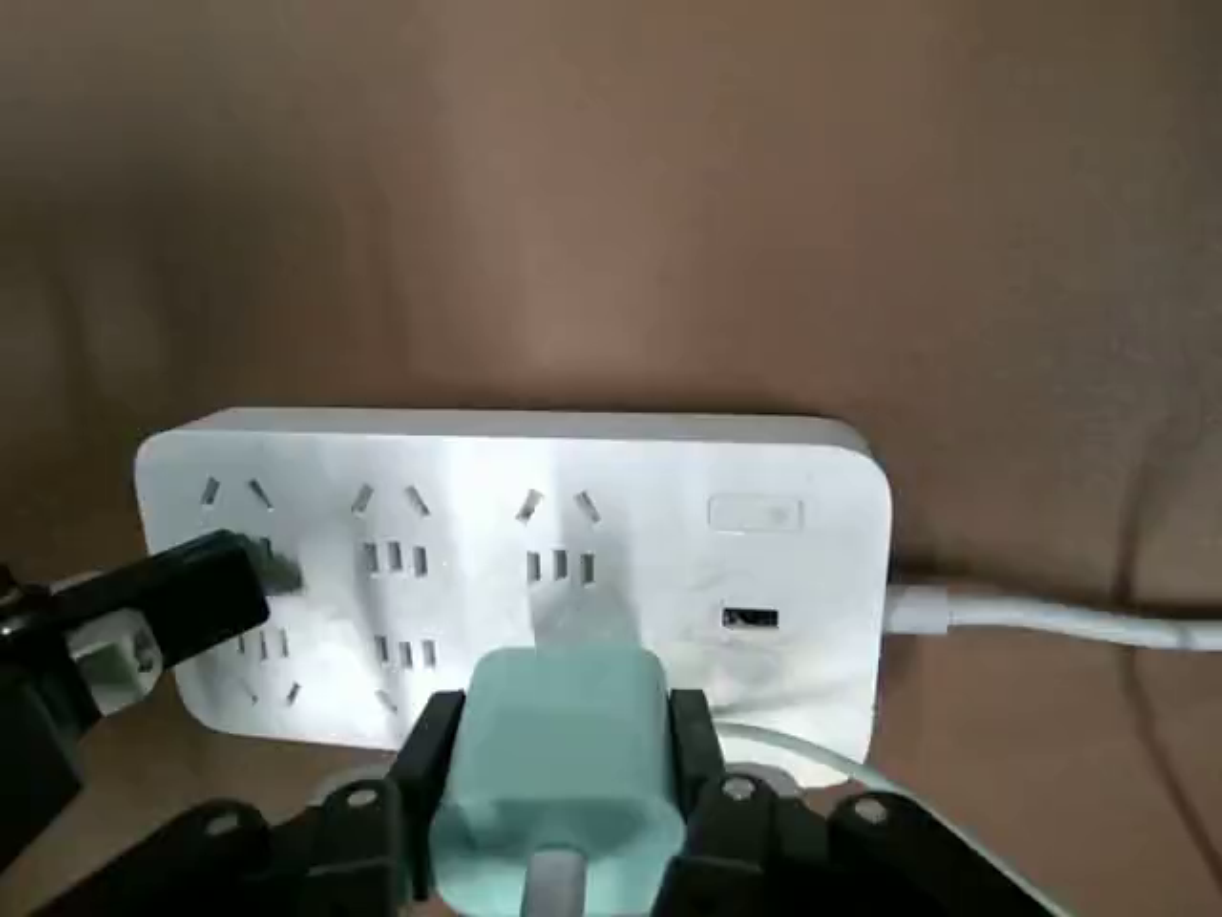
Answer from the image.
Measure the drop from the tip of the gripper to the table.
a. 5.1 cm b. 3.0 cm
a
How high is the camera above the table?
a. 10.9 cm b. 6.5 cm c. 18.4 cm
c
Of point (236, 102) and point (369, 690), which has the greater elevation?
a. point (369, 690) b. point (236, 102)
a
